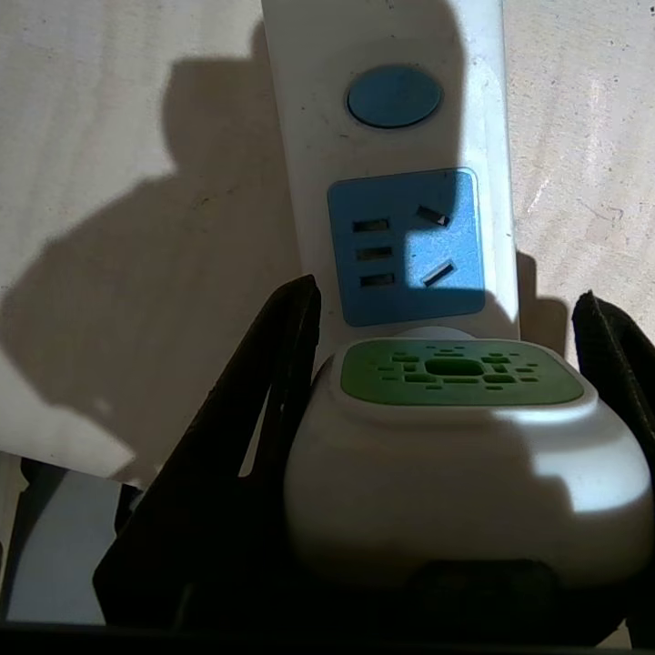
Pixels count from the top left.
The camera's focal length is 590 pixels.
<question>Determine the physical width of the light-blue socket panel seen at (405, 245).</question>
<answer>0.03 metres</answer>
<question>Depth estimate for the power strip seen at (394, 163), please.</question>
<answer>0.12 metres</answer>
